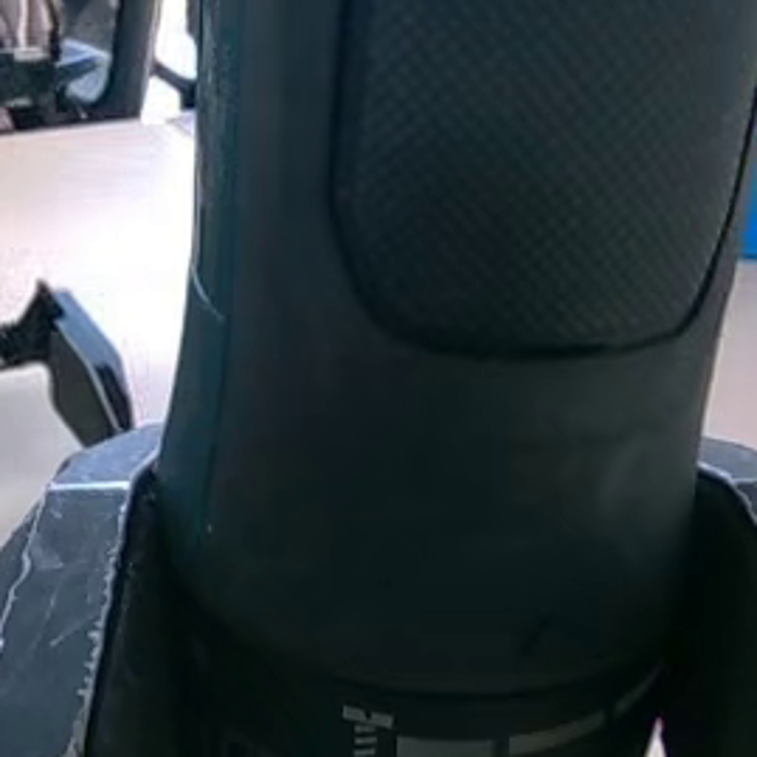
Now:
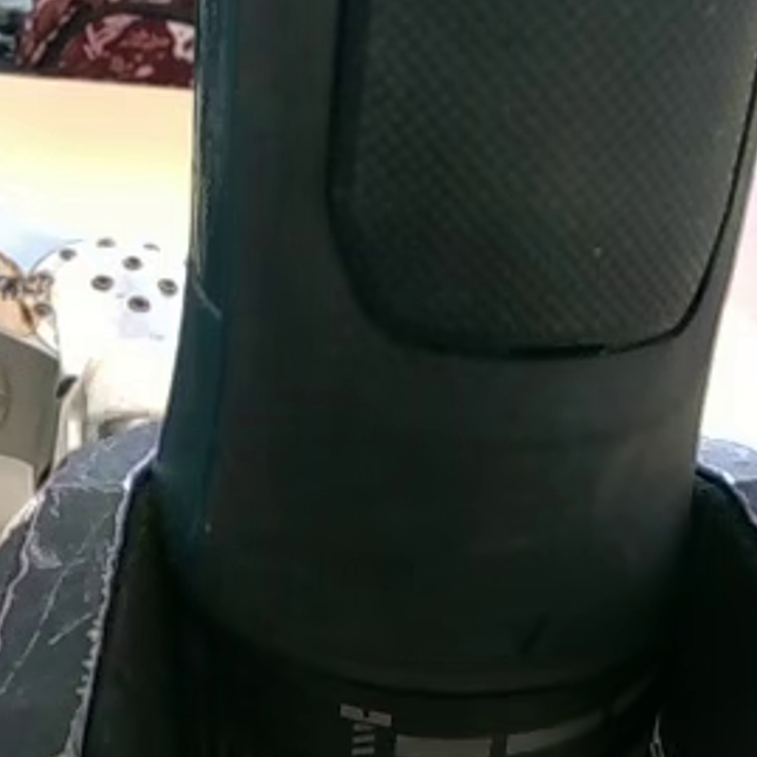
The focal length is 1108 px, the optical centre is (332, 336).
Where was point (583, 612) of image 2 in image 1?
on the gripper
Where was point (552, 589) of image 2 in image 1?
on the gripper
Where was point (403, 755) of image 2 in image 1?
on the gripper
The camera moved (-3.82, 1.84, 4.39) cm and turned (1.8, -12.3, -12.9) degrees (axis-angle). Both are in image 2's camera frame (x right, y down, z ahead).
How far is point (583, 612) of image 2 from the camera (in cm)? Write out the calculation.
In image 1: it moves with the camera, so can't triangulate
Depth by eye ≈ 7.0 cm
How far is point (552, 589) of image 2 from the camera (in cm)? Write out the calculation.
In image 1: it moves with the camera, so can't triangulate
Depth by eye ≈ 6.8 cm
